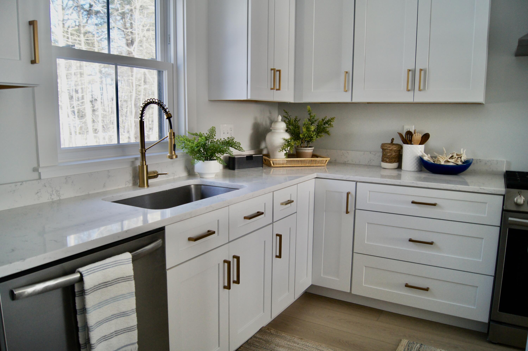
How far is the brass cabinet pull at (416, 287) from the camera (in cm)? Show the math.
Edge pixels: (404, 285), (429, 289)
Physical size: about 15.3 cm
Size in the image = sqrt((429 - 404)^2 + (289 - 285)^2) = 25 px
Focal length: about 400 px
Depth = focal length * physical size / size in the image = 400 * 15.3 / 25 = 244.8 cm
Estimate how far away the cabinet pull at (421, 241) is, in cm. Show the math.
Edge pixels: (408, 239), (433, 243)
Physical size: about 15.2 cm
Size in the image = sqrt((433 - 408)^2 + (243 - 239)^2) = 25 px
Depth = focal length * physical size / size in the image = 400 * 15.2 / 25 = 243.2 cm
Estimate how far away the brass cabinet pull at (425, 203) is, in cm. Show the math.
Edge pixels: (411, 201), (436, 204)
Physical size: about 15.4 cm
Size in the image = sqrt((436 - 411)^2 + (204 - 201)^2) = 25 px
Depth = focal length * physical size / size in the image = 400 * 15.4 / 25 = 246.4 cm
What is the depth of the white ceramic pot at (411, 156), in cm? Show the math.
Edge pixels: (413, 144), (413, 171)
Physical size: about 19.3 cm
Size in the image = 171 - 144 = 27 px
Depth = focal length * physical size / size in the image = 400 * 19.3 / 27 = 285.9 cm
